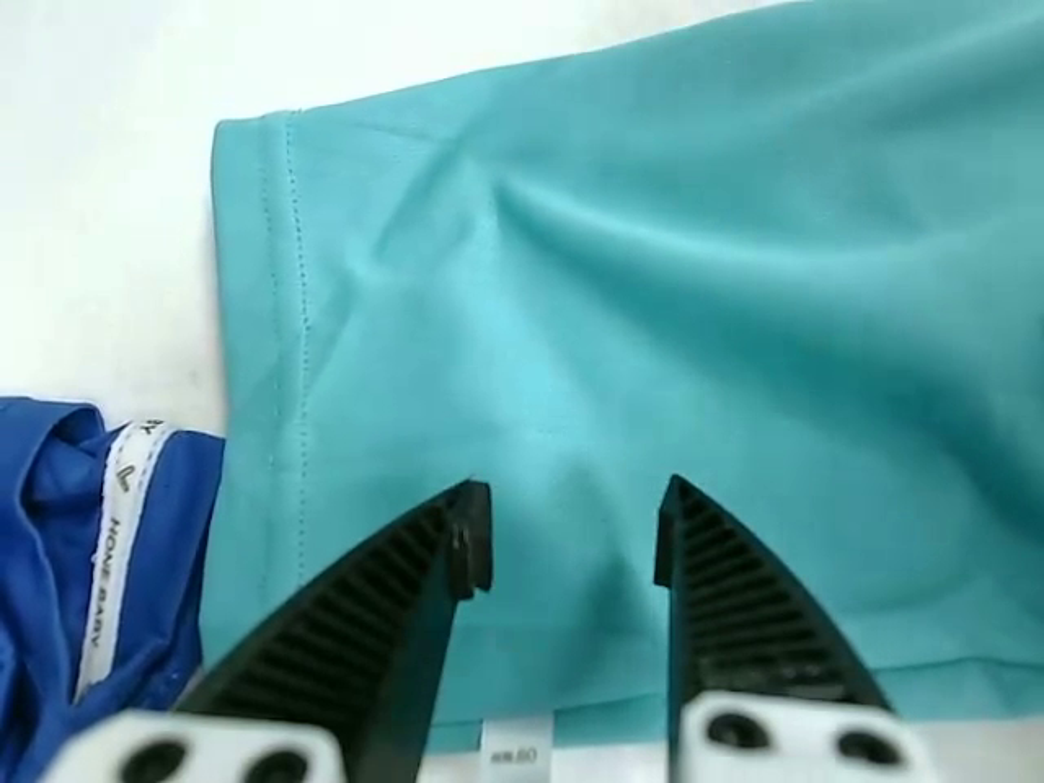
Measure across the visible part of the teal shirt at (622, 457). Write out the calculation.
Actual size ≈ 15.9 cm
Edges: (622, 46), (622, 741)
Size in pixels = 741 - 46 = 695 px
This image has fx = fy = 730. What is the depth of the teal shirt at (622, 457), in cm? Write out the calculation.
Depth = focal length · actual size / size in pixels = 730 · 15.9 / 695 = 16.7 cm
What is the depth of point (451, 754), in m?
0.149
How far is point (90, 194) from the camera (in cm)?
21.1
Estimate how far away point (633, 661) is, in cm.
14.6
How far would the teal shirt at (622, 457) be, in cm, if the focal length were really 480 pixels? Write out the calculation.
Depth = focal length · actual size / size in pixels = 480 · 15.9 / 695 = 11.0 cm
